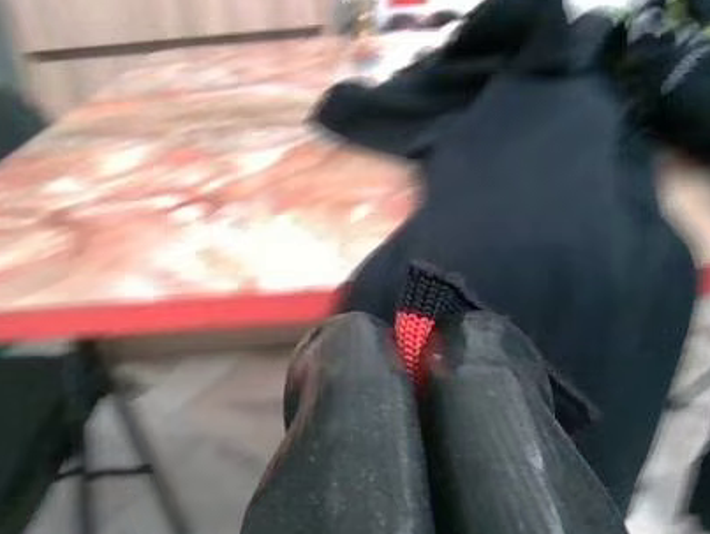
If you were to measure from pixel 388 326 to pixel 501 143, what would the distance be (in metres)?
0.367

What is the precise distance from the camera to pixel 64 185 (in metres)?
0.520

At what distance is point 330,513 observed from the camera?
5.7 centimetres

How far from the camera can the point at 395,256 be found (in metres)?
0.352

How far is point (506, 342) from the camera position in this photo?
0.278 ft

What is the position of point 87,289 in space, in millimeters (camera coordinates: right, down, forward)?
(-137, 12, 369)

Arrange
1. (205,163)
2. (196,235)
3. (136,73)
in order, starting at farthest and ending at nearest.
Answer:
(136,73), (205,163), (196,235)

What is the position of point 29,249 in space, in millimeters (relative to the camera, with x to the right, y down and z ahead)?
(-191, -10, 421)

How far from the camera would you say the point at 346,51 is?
37.77 inches

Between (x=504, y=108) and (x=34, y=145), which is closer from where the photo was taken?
(x=504, y=108)

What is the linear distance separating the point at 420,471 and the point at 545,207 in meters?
0.327

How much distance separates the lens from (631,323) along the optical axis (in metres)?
0.338

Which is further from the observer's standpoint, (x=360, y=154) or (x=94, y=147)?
(x=94, y=147)

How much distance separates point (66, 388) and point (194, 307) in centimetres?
53.8

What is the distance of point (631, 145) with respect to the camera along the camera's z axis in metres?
0.453

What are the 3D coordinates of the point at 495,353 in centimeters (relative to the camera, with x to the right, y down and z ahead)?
(1.6, 1.0, 8.1)

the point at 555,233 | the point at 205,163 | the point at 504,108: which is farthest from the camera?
the point at 205,163

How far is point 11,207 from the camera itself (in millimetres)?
489

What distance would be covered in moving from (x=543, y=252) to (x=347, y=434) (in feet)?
0.960

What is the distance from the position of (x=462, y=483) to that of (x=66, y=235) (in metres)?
0.419

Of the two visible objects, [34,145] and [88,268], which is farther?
[34,145]

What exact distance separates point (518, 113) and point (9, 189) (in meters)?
0.364

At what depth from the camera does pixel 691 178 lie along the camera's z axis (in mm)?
443
